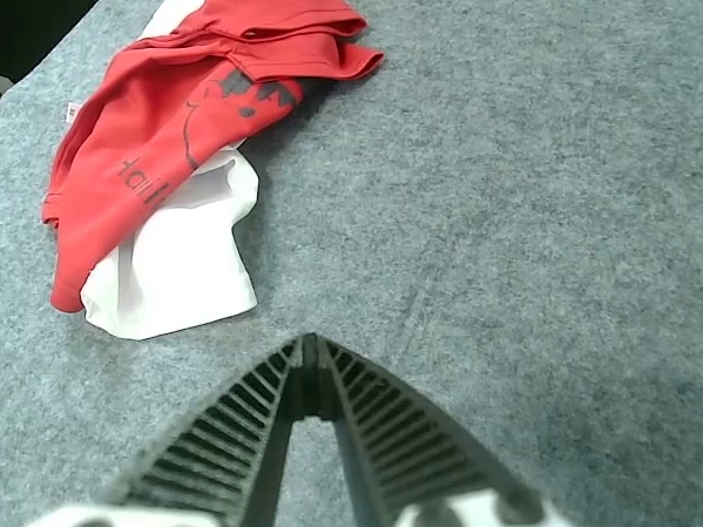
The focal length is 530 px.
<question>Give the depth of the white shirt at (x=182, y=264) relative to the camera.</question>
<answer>29.7 cm</answer>
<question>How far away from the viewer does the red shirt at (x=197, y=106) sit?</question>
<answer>33.2 cm</answer>
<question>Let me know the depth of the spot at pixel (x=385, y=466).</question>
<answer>9.0 cm</answer>
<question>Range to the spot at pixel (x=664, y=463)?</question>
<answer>23.5 cm</answer>
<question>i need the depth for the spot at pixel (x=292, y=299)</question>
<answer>30.2 cm</answer>
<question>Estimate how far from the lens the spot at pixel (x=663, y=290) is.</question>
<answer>27.1 cm</answer>
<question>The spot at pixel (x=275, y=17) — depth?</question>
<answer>35.3 cm</answer>
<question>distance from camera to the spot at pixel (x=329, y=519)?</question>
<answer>24.6 cm</answer>
